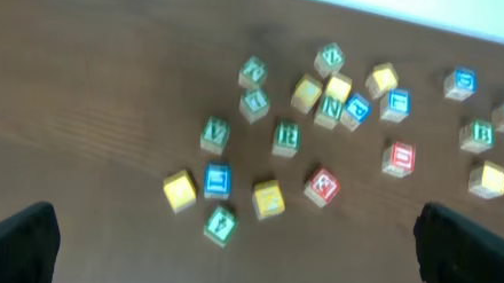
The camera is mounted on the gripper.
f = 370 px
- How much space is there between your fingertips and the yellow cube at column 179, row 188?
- ~36.2 centimeters.
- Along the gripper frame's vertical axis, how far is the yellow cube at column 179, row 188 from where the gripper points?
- Down: 22.4 centimeters.
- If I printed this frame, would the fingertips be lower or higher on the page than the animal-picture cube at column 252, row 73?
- Lower.
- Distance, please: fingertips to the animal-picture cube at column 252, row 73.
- ~43.2 centimeters.
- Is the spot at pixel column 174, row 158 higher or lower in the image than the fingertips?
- Higher.
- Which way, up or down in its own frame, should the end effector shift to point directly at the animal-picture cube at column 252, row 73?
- Down.
